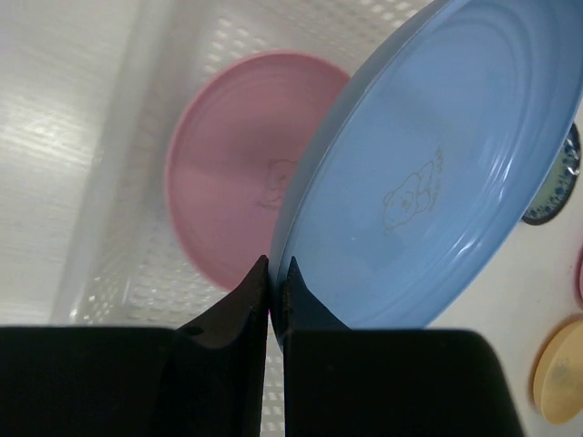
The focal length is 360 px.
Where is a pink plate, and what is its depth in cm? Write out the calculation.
Location: (243, 134)
Edge pixels: (190, 258), (286, 52)
Size in pixels = √((286 - 190)² + (258 - 52)²) = 227 px
Physical size ≈ 15.1 cm
Distance = focal length × physical size / size in pixels = 360 × 15.1 / 227 = 23.9 cm
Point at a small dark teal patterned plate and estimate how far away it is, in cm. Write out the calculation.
Location: (553, 195)
Edge pixels: (536, 225), (579, 145)
Size in pixels = √((579 - 536)² + (225 - 145)²) = 91 px
Physical size ≈ 12.8 cm
Distance = focal length × physical size / size in pixels = 360 × 12.8 / 91 = 50.6 cm
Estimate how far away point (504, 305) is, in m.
0.522
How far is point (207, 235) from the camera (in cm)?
23.7
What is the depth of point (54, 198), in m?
0.252
